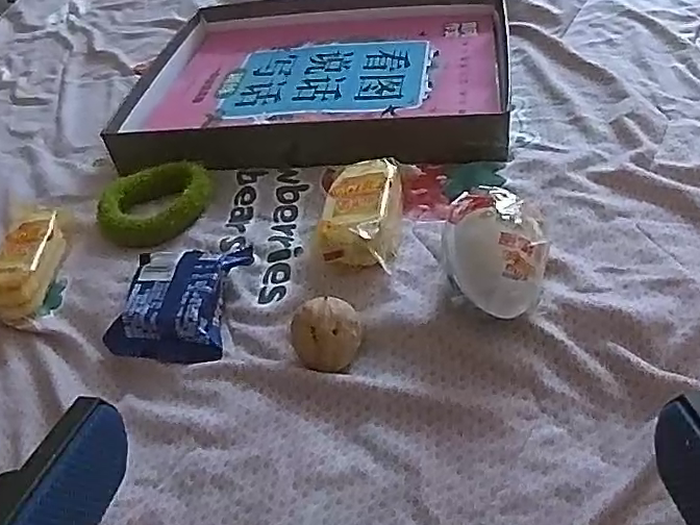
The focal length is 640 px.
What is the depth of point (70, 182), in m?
0.454
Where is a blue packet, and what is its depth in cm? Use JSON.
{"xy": [172, 313], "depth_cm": 30.9}
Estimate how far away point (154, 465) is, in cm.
25.4
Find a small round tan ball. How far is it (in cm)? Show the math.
Location: (328, 331)
Edges: (327, 297), (327, 371)
Size in pixels = 371 - 297 = 74 px
True size ≈ 3.4 cm
Depth = focal length * true size / size in pixels = 640 * 3.4 / 74 = 29.4 cm
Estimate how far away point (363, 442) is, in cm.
25.9
